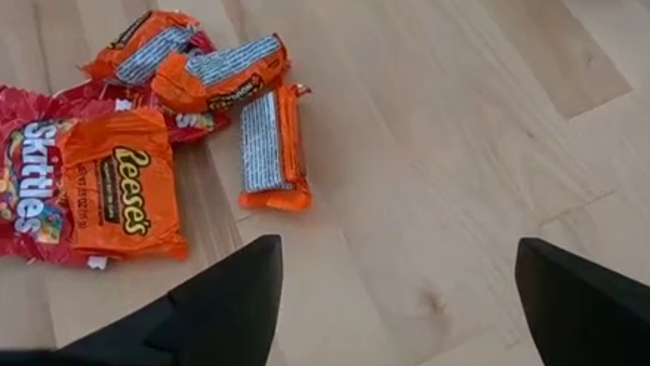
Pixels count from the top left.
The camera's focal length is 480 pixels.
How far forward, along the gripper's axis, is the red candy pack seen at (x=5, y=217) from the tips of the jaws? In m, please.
roughly 0.099 m
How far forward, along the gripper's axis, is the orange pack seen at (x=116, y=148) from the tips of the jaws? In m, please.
roughly 0.121 m
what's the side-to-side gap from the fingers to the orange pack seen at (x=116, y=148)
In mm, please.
left by 128 mm
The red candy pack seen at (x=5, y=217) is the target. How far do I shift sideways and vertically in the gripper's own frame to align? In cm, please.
left by 17.4 cm, down by 4.1 cm
